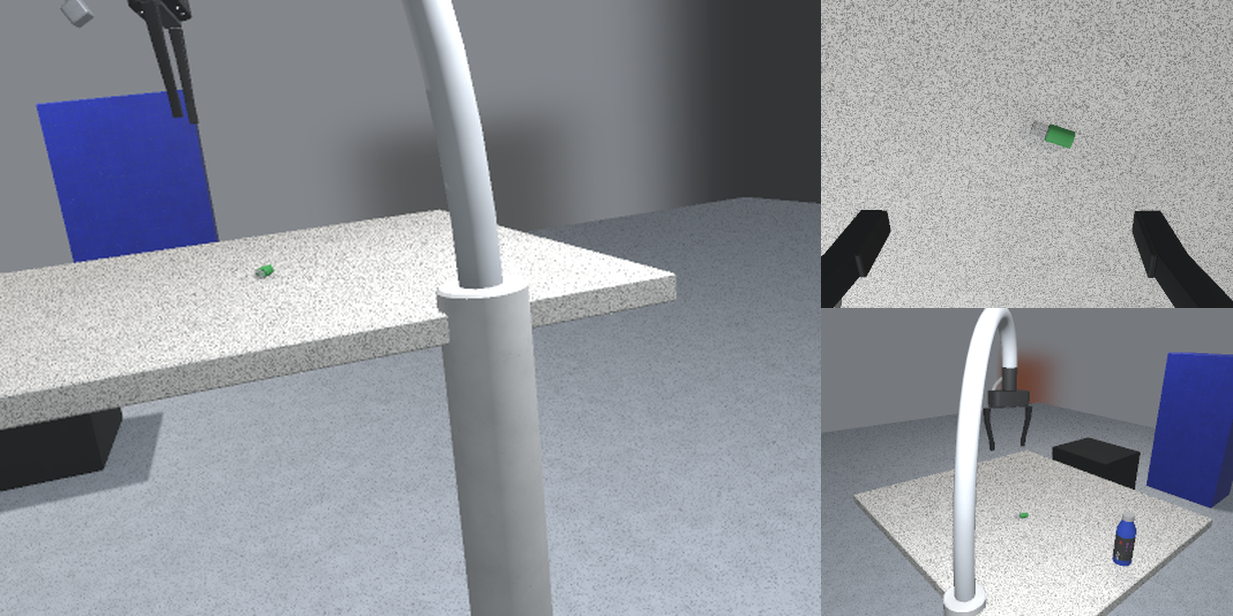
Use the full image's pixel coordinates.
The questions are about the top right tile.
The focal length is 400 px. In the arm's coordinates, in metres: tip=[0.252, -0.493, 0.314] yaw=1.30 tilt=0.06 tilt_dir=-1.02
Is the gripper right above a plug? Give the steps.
Plug: pixel (1053, 134)
Where the gripper would land: (1035, 69)
Gap right in the image: about 0.017 m
Gap up in the image: about -0.057 m
Image right, in the arm's axes = (cos(yaw), sin(yaw)) = (cos(1.30), sin(1.30)) = (0.267, 0.964)
Image up, in the arm's axes = (-sin(yaw), cos(yaw)) = (-0.964, 0.267)
Move = gap right * image right + gap up * image up = 0.017 * (0.267, 0.964) + (-0.057) * (-0.964, 0.267) = (0.059, 0.001) m
New position = tip + move = (0.252, -0.493) + (0.059, 0.001) = (0.311, -0.492) m
Distance to move = sqrt(0.059^2 + 0.001^2) = 0.059 m
Lined up (within 0.02 m)? 0.059 >= 0.02, so no
